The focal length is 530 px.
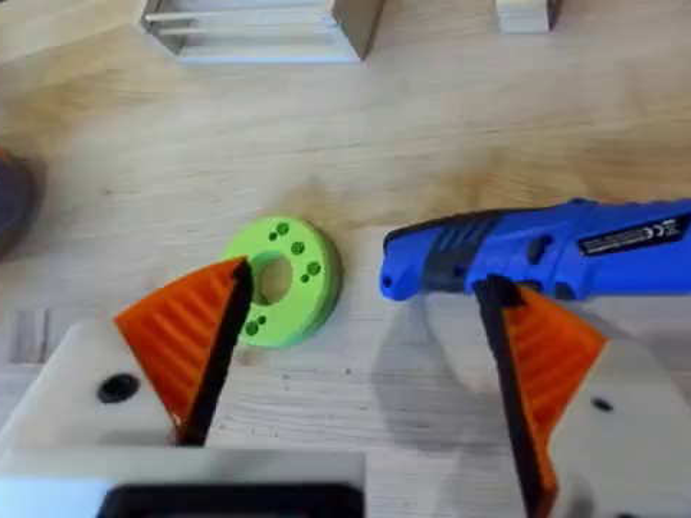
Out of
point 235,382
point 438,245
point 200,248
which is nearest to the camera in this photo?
point 438,245

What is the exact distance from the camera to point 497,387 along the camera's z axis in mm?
294

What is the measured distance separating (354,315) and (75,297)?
0.835ft

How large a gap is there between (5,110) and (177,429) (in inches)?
21.92

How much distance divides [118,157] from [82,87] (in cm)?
10.5

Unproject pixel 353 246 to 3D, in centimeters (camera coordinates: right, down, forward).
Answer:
(0.5, -0.8, 35.0)

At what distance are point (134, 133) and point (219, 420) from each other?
0.865 ft

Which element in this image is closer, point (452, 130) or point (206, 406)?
point (206, 406)

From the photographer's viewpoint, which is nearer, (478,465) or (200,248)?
(478,465)

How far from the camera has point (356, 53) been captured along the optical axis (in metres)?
0.374

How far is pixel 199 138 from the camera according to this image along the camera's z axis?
1.416 feet

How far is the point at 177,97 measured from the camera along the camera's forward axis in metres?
0.454

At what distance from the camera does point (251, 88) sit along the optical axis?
1.385 feet

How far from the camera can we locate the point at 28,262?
1.575 ft

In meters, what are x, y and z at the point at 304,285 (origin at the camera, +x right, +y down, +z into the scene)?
(-0.026, 0.017, 0.336)

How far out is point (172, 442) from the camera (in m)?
0.136

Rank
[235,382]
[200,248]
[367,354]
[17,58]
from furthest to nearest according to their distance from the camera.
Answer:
[17,58] → [200,248] → [235,382] → [367,354]

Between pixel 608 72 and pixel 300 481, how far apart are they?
303mm

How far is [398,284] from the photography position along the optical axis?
0.297 m

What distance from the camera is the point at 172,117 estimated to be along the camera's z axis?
45.0 cm

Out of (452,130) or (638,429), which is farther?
(452,130)

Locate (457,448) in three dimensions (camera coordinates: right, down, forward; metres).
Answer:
(0.062, 0.106, 0.295)

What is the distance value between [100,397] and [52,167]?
430mm
